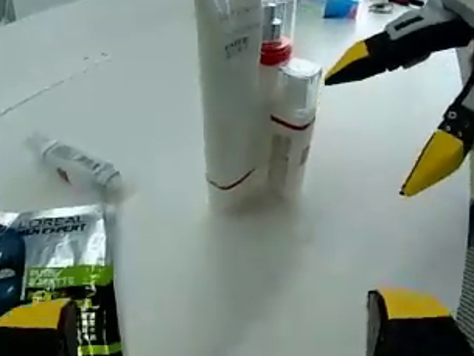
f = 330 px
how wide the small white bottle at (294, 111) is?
Approximately 3.1 cm.
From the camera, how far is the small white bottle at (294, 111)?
Approximately 22.5 cm.
